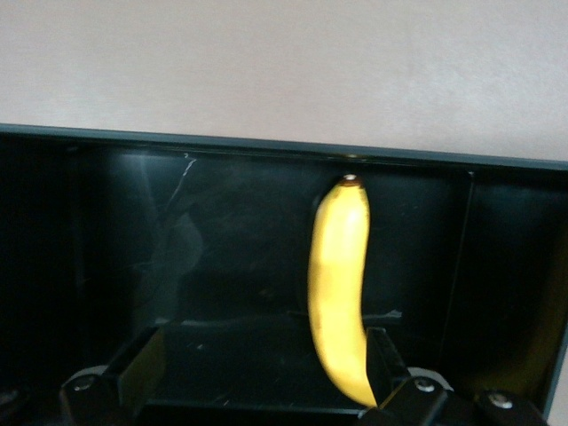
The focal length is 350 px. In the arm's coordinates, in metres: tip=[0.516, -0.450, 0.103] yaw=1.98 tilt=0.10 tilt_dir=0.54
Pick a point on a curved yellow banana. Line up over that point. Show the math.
Curved yellow banana: at (340, 237)
Spot straight below the gripper: (271, 269)
Gap right in the image ≈ 0.048 m
Gap up in the image ≈ 0.035 m
Image right, in the arm's axes = (cos(yaw), sin(yaw)) = (cos(1.98), sin(1.98)) = (-0.398, 0.917)
Image up, in the arm's axes = (-sin(yaw), cos(yaw)) = (-0.917, -0.398)
Move = gap right × image right + gap up × image up = 0.048 × (-0.398, 0.917) + 0.035 × (-0.917, -0.398) = (-0.051, 0.030) m
Goal = tip + move = (0.516, -0.450) + (-0.051, 0.030) = (0.465, -0.420) m
Length of the move = √((-0.051)² + 0.030²) = 0.059 m
Lined up before moving (within 0.02 m)? 0.059 ≥ 0.02, so no
